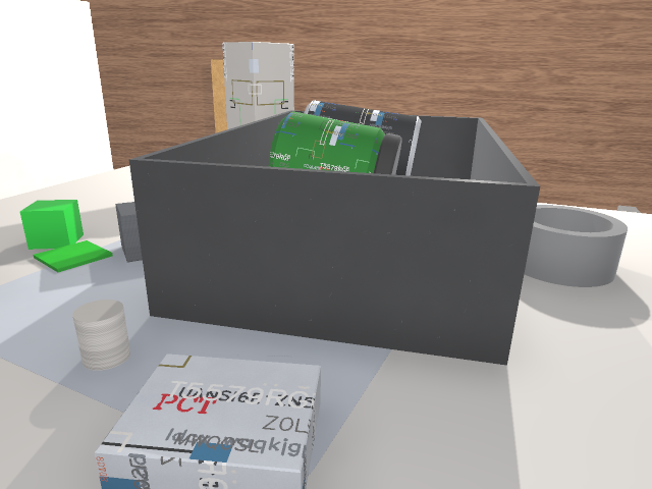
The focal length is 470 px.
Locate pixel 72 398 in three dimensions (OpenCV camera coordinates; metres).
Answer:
(-0.146, 0.089, 0.271)

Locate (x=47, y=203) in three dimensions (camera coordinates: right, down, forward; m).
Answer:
(-0.293, -0.043, 0.494)

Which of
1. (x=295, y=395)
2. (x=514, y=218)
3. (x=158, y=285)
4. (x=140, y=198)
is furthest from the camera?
(x=158, y=285)

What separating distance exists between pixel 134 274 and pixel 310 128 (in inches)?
8.12

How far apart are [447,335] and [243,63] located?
0.49 metres

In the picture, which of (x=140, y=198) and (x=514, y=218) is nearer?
(x=514, y=218)

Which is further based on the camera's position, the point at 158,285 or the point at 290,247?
the point at 158,285

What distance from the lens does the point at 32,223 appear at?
0.47 meters

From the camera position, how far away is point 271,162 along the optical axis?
15.95 inches

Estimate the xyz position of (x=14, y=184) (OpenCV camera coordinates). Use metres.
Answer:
(-0.502, -0.096, 0.757)

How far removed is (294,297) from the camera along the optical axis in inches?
12.82

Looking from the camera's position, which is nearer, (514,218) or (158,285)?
(514,218)

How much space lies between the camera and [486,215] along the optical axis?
0.28 metres

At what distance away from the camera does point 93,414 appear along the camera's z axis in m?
0.26

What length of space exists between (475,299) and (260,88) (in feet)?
1.52

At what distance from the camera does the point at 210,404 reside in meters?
0.23

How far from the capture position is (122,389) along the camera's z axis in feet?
0.91

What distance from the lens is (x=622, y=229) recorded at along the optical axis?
0.42 meters

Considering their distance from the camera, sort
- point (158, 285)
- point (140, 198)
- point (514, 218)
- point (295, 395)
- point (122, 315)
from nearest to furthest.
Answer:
point (295, 395) < point (514, 218) < point (122, 315) < point (140, 198) < point (158, 285)

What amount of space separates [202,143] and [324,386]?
235 millimetres

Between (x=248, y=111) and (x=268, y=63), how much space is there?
0.07 metres

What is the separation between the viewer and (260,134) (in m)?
0.54

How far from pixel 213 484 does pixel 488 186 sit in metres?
0.21
